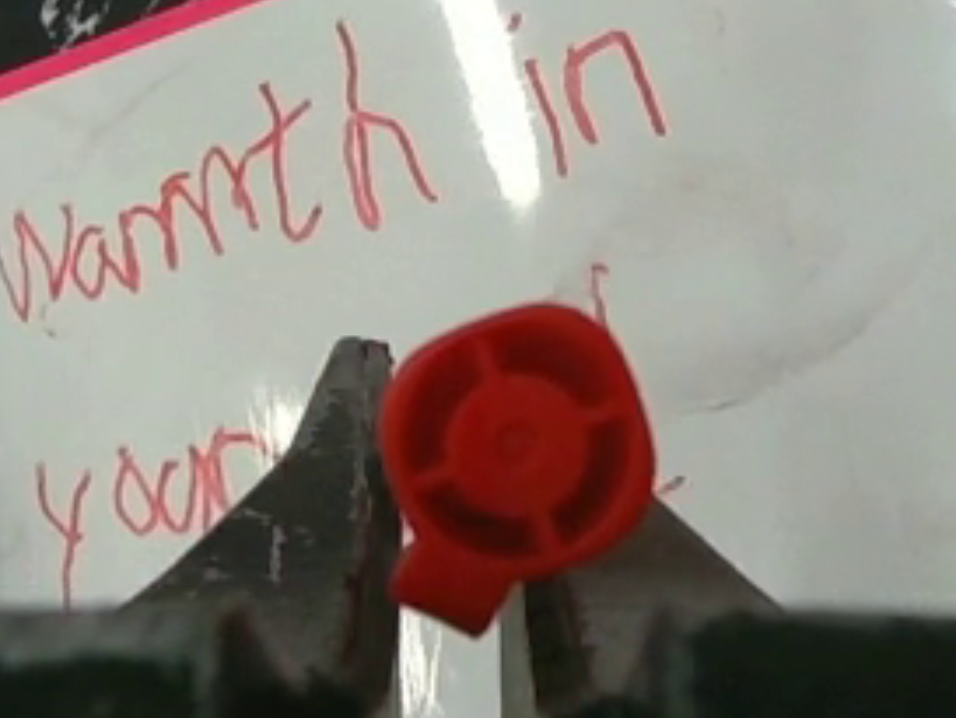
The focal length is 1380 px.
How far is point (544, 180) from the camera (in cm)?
30.3
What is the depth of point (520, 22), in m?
0.30
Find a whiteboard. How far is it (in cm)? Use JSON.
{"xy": [793, 82], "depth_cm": 27.9}
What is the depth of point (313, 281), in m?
0.33
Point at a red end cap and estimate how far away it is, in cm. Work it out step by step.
Position in the image: (520, 443)
Opposite edges: (505, 311), (528, 577)
Size in the image = √((528 − 505)² + (577 − 311)²) = 267 px
Real size ≈ 1.5 cm
Distance from the camera = focal length × real size ÷ size in the image = 1380 × 1.5 ÷ 267 = 7.8 cm
